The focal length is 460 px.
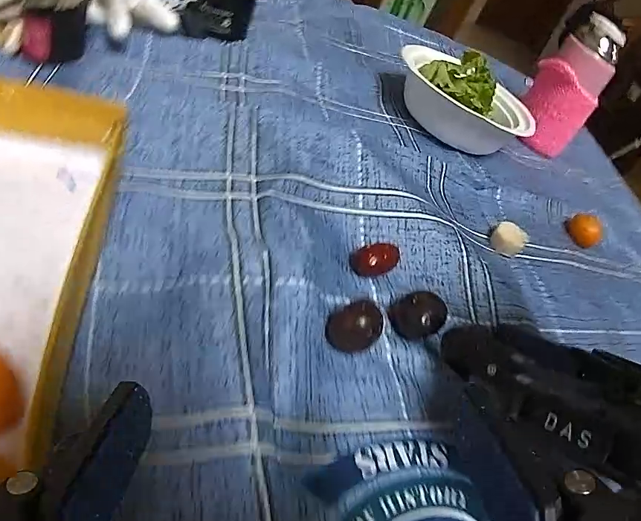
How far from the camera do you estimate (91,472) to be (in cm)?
7.5

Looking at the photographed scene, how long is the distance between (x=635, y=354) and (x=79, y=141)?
45.1 centimetres

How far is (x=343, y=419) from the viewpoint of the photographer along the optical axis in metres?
0.204

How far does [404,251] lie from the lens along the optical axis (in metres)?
0.290

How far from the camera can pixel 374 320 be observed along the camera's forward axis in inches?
8.74

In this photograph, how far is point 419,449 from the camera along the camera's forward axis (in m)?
0.205

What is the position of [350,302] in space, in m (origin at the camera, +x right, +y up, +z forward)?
(0.015, -0.021, 0.225)

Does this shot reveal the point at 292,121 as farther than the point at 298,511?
Yes

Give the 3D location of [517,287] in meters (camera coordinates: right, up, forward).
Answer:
(0.144, -0.020, 0.313)

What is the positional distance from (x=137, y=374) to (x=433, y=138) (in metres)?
0.349

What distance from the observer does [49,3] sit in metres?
0.264

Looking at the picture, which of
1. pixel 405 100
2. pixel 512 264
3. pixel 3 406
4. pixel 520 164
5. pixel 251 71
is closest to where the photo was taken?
pixel 3 406

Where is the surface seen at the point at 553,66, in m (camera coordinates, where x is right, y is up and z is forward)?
(0.270, 0.222, 0.442)

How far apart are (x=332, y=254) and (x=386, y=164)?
0.092 meters

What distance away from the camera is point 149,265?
218 millimetres

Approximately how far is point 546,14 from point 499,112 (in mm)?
4724

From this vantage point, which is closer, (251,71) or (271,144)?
(271,144)

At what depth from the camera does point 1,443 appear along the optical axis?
13.4 cm

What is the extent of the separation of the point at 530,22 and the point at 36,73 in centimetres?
497.6

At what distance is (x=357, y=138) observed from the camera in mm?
312

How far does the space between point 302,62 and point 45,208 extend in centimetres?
29.2

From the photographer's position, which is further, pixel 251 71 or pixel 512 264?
pixel 251 71

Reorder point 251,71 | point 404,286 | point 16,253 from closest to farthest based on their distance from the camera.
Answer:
point 16,253 < point 404,286 < point 251,71
